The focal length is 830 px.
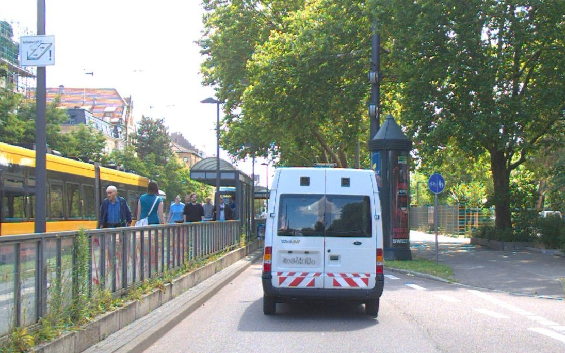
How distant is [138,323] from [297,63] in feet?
93.4

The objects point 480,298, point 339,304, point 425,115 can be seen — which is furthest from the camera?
point 425,115

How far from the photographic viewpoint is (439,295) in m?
18.1

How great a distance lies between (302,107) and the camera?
4037 cm

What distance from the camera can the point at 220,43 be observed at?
4830cm

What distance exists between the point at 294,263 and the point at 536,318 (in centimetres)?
423

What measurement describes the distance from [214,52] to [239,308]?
35337 mm

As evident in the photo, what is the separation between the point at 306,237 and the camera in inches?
498

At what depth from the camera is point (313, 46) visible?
37.7 meters

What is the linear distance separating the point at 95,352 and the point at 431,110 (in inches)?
1050

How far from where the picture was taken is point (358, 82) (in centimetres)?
4570

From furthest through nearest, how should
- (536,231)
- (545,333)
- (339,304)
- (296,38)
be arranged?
1. (296,38)
2. (536,231)
3. (339,304)
4. (545,333)

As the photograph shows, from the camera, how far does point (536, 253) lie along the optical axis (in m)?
32.6

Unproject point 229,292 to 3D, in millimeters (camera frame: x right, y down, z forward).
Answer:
(-1148, 2402, 18178)

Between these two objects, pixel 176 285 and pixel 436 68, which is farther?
pixel 436 68

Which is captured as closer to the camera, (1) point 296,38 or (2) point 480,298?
(2) point 480,298

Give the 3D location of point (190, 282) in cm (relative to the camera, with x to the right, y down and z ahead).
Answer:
(-182, 202, 1673)

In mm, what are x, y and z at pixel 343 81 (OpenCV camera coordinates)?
(3209, -4740, 43965)

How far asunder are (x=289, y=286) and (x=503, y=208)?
28523 millimetres

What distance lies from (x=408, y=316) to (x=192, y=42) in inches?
1420

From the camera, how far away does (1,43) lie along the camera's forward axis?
7507 cm

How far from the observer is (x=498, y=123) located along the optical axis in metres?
33.7

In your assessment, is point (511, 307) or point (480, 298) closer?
point (511, 307)
